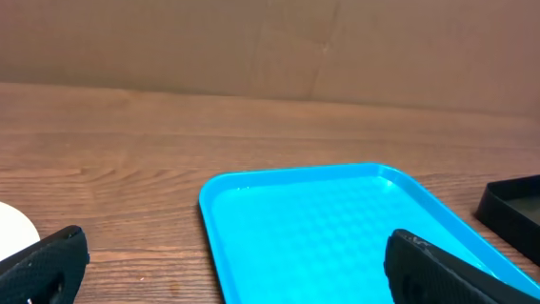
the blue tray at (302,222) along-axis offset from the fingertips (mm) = 194
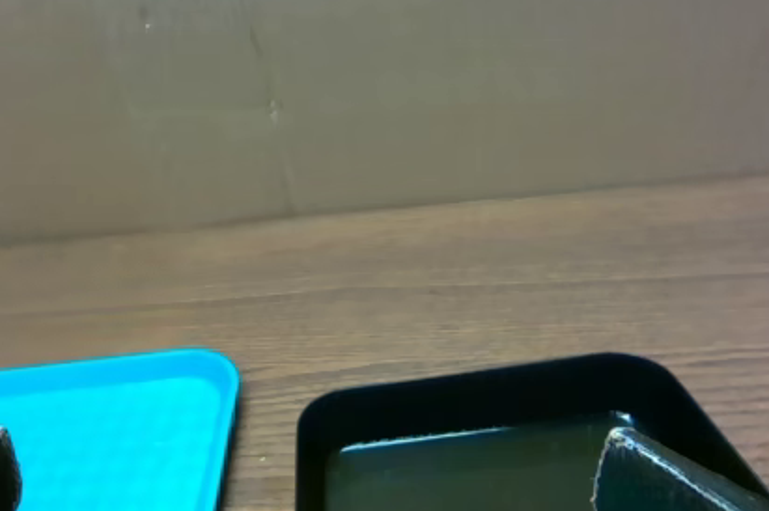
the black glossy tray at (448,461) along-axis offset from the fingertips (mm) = 169
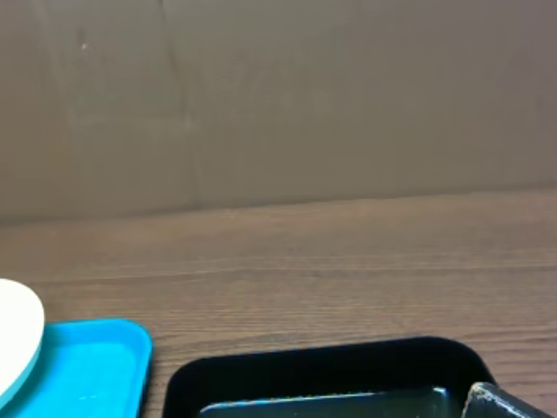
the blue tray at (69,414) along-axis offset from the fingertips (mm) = 197
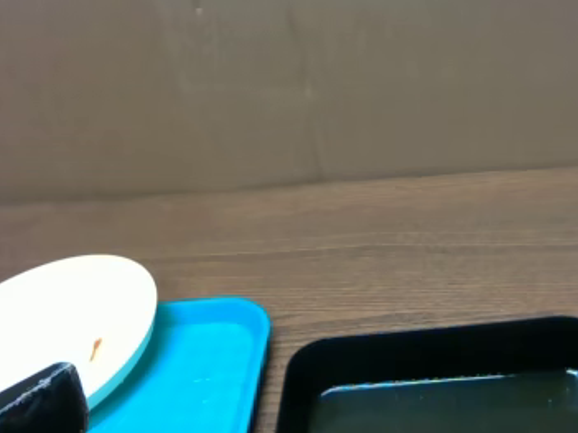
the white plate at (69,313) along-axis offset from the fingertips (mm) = 286
